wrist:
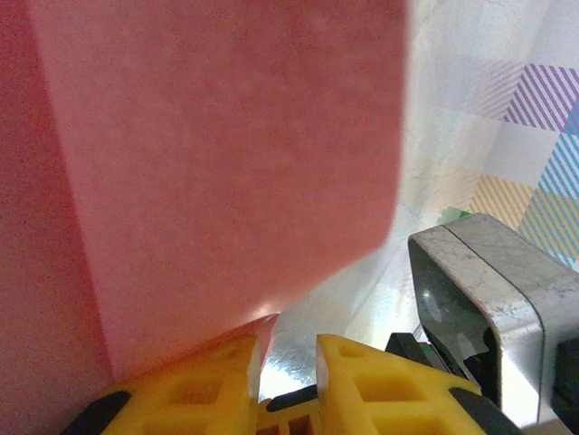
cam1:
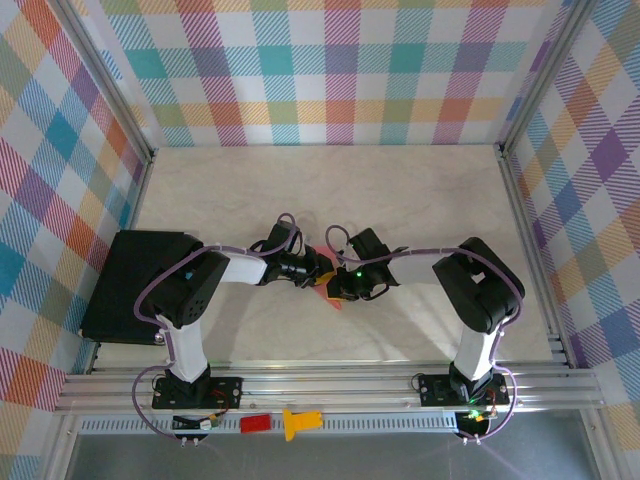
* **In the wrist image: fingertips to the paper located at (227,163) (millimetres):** 52
